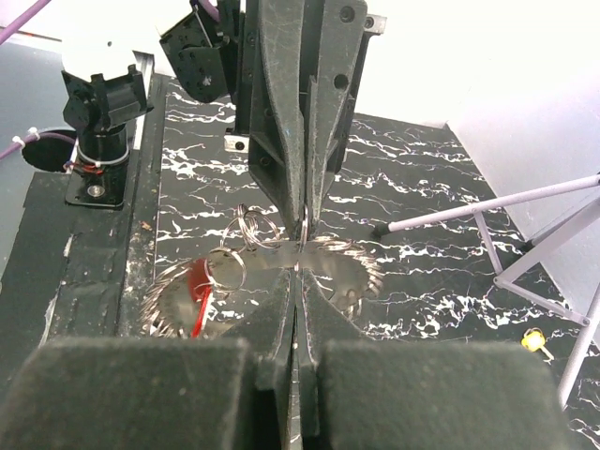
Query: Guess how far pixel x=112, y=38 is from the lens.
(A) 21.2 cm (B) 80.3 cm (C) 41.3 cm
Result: (C)
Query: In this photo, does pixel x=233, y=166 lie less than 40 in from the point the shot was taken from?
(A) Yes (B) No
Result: (A)
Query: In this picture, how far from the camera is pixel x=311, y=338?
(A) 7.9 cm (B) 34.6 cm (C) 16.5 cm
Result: (A)
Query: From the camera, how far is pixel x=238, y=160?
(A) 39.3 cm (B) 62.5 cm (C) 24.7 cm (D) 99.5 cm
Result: (B)
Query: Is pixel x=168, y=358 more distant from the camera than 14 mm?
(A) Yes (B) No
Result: (A)
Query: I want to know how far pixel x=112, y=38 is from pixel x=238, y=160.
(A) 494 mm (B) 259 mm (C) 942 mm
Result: (B)
